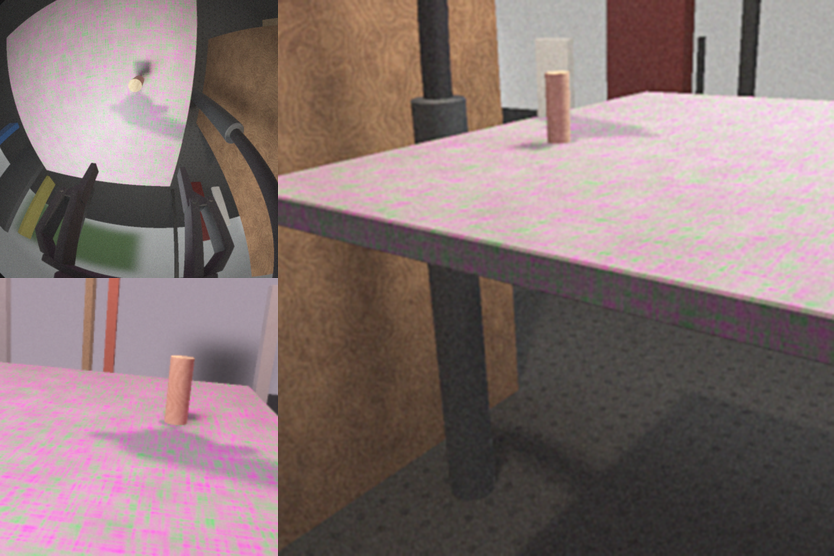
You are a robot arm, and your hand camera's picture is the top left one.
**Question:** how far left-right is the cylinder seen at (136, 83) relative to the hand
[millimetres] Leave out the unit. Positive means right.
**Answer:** -17

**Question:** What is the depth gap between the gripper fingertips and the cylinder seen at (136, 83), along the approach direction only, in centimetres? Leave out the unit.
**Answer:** 17.8

